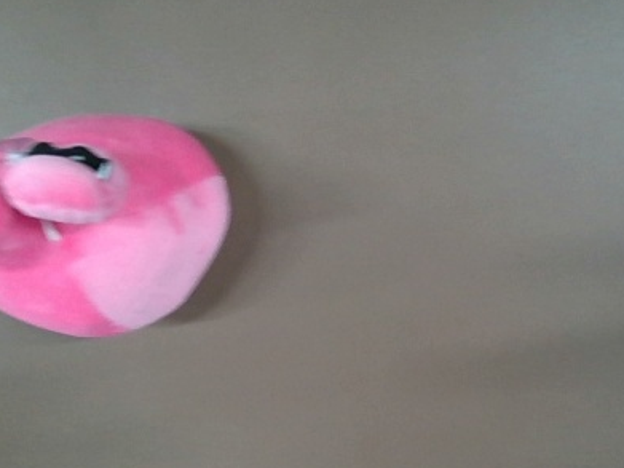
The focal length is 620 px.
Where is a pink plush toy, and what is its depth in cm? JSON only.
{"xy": [85, 222], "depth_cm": 31.3}
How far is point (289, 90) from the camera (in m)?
0.48
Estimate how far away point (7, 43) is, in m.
0.47
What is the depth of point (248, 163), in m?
0.49
